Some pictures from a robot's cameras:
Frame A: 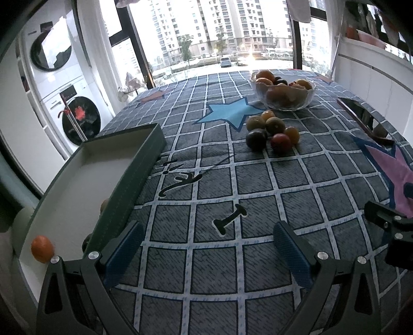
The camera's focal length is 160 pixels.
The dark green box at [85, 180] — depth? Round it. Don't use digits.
twenty-one centimetres
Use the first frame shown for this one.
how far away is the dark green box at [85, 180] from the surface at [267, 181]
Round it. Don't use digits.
twenty-seven centimetres
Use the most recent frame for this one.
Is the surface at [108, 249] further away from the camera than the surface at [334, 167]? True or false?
false
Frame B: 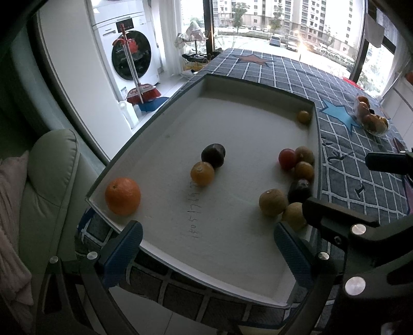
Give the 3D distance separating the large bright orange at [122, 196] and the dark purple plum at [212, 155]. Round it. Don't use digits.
ten centimetres
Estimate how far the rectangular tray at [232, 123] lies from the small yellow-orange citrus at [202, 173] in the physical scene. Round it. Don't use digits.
eleven centimetres
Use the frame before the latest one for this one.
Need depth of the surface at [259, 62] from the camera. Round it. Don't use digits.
one hundred sixty-six centimetres
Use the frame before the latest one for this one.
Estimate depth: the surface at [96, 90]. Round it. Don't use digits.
one hundred twenty-six centimetres
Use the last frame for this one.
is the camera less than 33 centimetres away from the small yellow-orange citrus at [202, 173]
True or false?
true
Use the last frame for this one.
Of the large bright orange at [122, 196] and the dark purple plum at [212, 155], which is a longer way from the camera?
the dark purple plum
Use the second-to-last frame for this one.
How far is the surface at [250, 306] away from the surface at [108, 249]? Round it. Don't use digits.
ten centimetres
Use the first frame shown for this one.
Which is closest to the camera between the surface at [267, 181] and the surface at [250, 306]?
the surface at [250, 306]
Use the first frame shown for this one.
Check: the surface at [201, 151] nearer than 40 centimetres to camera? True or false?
true
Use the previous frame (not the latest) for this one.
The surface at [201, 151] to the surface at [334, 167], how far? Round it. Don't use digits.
sixteen centimetres
